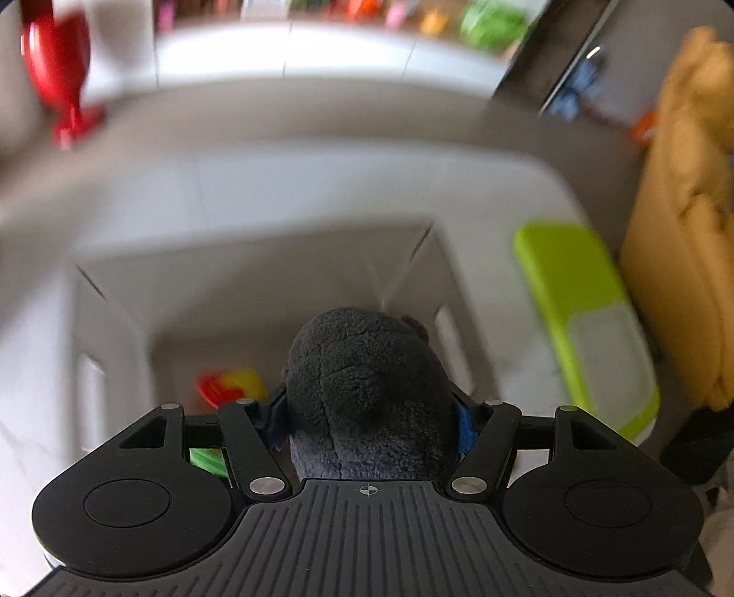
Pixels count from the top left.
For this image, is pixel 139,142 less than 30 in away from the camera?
No
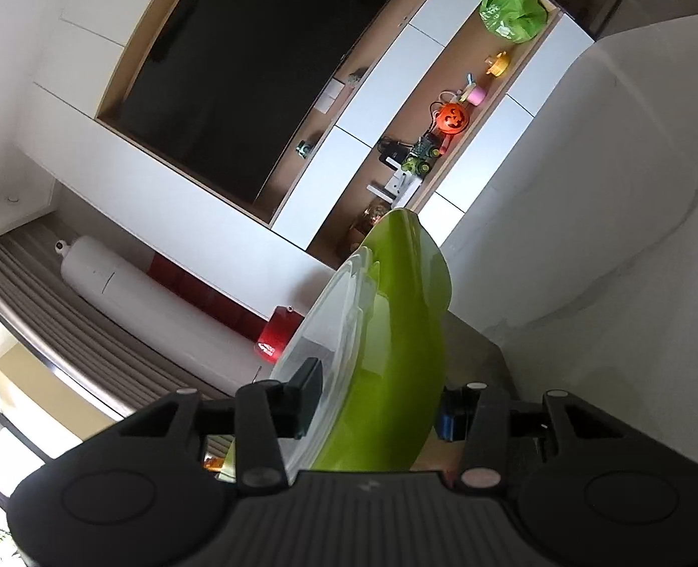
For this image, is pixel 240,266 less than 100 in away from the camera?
Yes
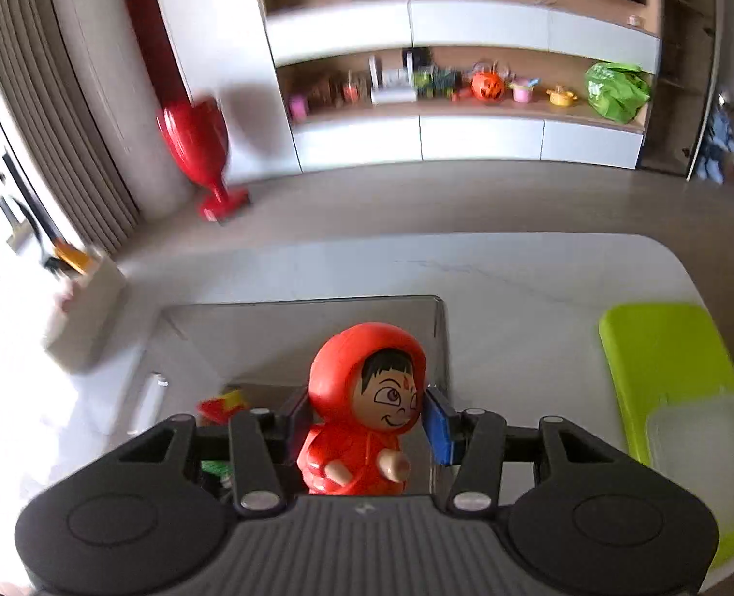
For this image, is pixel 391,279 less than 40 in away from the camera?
Yes
